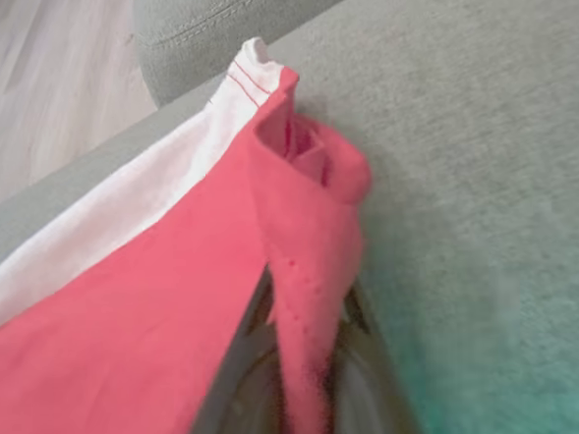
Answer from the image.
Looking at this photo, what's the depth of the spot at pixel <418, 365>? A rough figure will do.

I'd estimate 104 millimetres.

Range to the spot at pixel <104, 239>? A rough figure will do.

The camera is 180 millimetres from the spot at pixel <104, 239>.

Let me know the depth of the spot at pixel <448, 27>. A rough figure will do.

About 160 millimetres from the camera.

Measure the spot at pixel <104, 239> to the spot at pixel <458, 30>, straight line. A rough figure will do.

Around 143 millimetres, point to point.

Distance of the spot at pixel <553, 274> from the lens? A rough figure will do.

Estimated at 99 millimetres.

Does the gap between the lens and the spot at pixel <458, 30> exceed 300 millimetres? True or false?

False

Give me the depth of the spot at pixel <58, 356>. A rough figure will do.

Looks like 160 millimetres.

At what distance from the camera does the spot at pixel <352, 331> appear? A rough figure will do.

Approximately 78 millimetres.

